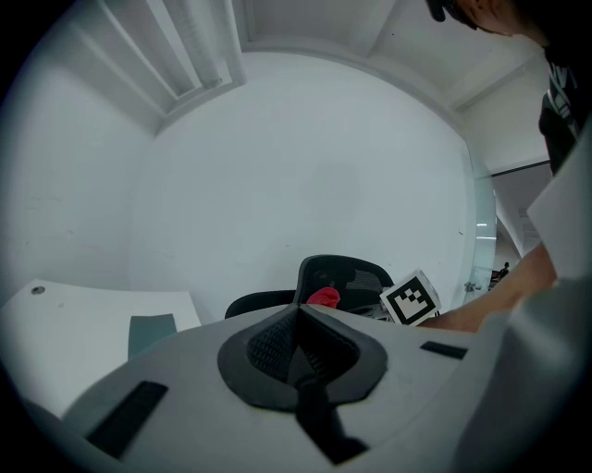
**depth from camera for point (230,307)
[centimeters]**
25

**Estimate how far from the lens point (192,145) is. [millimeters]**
580

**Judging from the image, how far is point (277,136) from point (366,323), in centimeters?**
80

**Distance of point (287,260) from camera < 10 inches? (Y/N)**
N

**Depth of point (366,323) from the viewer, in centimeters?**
7

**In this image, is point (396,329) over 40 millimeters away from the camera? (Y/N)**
Y

